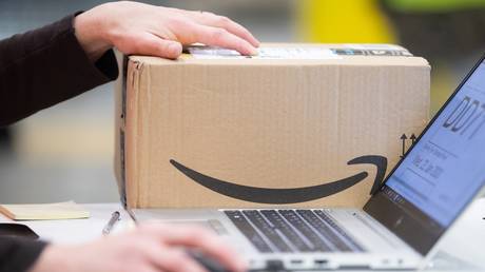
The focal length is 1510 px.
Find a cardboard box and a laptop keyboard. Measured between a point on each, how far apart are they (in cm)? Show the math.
Cardboard box: at (267, 124), depth ≈ 174.0 cm
Laptop keyboard: at (292, 231), depth ≈ 160.6 cm
Gap in the image plane ≈ 11.7 cm
Depth gap = 174.0 − 160.6 = 13.4 cm
Straight-line distance = √(gap in the image plane² + depth gap²) = √(11.7² + 13.4²) = 17.8 cm
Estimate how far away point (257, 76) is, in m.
1.730
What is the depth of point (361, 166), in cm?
176.8
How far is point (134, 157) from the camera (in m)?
1.732
